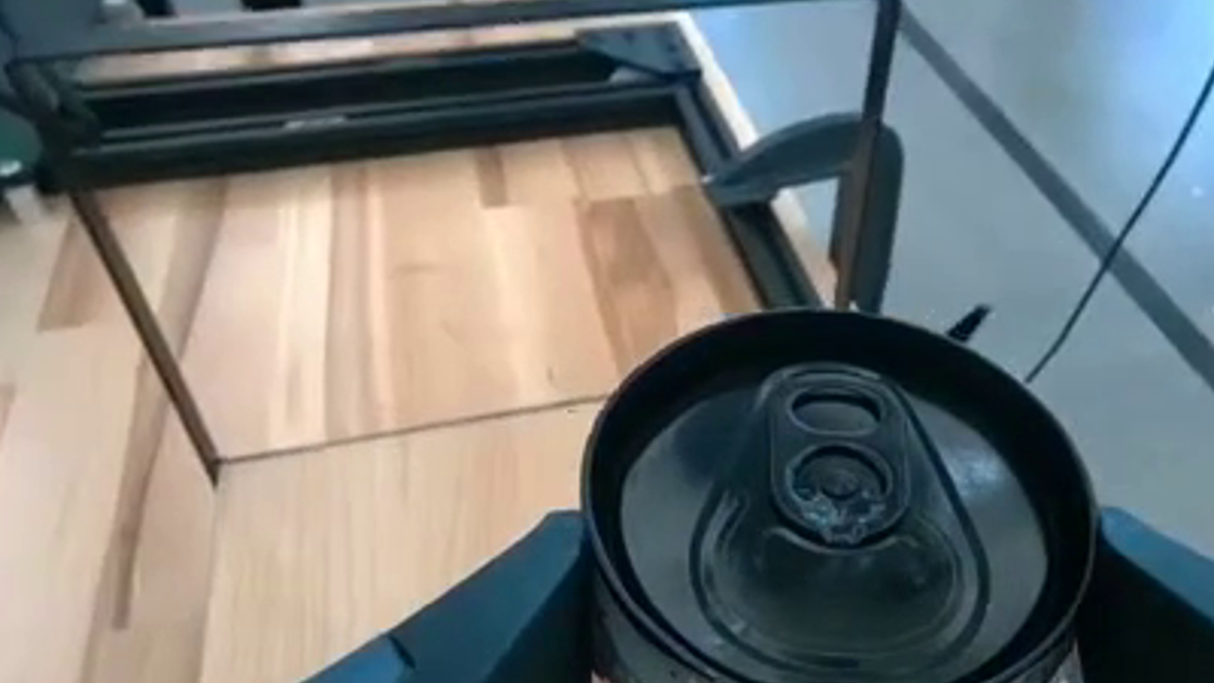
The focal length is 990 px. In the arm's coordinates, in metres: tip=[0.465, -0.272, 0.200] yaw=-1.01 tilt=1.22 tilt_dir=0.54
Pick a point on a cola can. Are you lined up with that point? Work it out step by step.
Cola can: pixel (839, 508)
Where the gripper would land if it went straight down: (848, 546)
Error right in the picture: about -0.002 m
Error up in the picture: about -0.003 m
Picture right, in the arm's axes = (cos(yaw), sin(yaw)) = (cos(-1.01), sin(-1.01)) = (0.532, -0.847)
Picture up, in the arm's axes = (-sin(yaw), cos(yaw)) = (0.847, 0.532)
Move = error right * picture right + error up * picture up = -0.002 * (0.532, -0.847) + (-0.003) * (0.847, 0.532) = (-0.004, 0.000) m
New position = tip + move = (0.465, -0.272) + (-0.004, 0.000) = (0.461, -0.272) m
Distance to move = sqrt((-0.004)^2 + 0.000^2) = 0.004 m
Lined up (within 0.02 m)? 0.004 < 0.02, so yes
